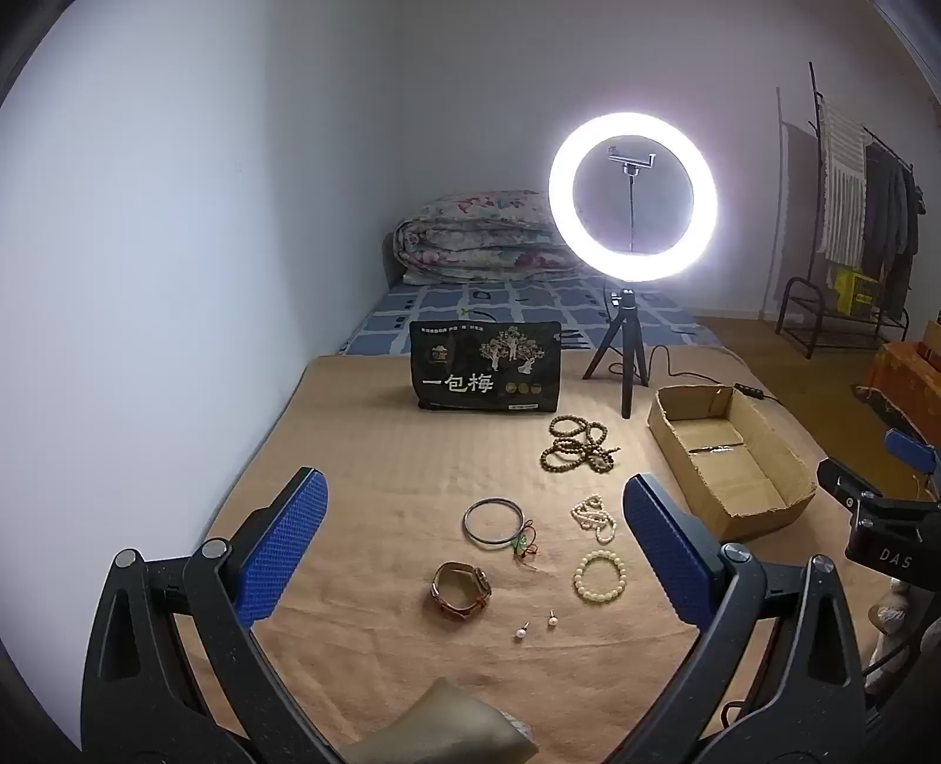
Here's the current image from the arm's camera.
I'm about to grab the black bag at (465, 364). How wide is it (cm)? 14.2
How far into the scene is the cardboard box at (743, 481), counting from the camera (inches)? 15.3
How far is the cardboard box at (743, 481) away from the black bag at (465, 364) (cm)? 46.4
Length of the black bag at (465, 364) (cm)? 23.6
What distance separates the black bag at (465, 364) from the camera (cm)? 57.2
